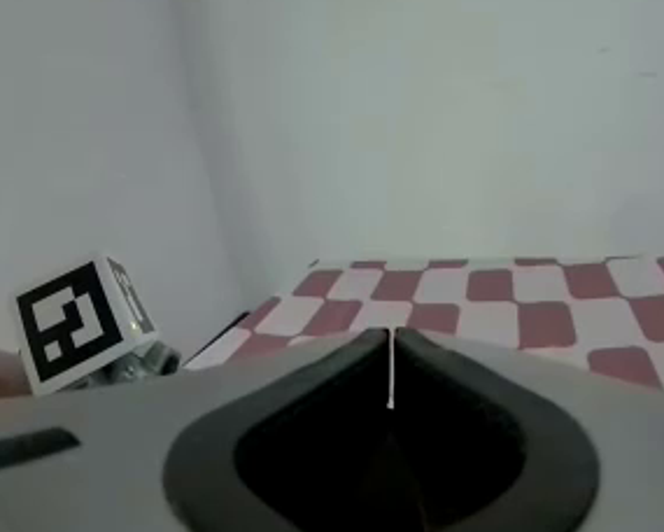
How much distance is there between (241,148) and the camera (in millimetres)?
1366

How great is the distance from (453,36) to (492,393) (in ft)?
3.35

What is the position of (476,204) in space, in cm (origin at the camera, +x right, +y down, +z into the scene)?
(45.1, -17.8, 103.5)

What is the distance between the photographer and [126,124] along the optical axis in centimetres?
117.8

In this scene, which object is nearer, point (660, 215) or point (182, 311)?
point (660, 215)

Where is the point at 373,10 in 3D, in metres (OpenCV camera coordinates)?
(0.107, -0.747, 0.852)

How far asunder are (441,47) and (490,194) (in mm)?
475

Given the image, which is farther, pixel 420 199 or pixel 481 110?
pixel 420 199

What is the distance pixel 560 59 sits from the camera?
69.8 centimetres

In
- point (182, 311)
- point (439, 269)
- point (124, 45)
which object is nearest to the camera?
point (439, 269)

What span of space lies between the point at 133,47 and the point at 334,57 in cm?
80.2

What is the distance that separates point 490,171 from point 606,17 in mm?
557

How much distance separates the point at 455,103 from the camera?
897 millimetres

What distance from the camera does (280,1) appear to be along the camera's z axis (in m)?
0.97

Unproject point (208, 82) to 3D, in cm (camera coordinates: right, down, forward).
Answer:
(-52.9, -70.8, 128.2)

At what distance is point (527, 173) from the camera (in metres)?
0.91

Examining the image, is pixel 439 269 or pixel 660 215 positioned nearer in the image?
pixel 439 269

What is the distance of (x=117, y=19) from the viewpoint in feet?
3.33

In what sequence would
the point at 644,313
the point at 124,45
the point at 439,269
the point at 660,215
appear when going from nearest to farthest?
the point at 644,313
the point at 439,269
the point at 660,215
the point at 124,45

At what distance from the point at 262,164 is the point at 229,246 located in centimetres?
50.5

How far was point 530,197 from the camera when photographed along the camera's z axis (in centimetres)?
94.3

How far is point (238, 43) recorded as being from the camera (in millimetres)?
1125

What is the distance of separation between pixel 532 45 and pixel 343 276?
785 millimetres
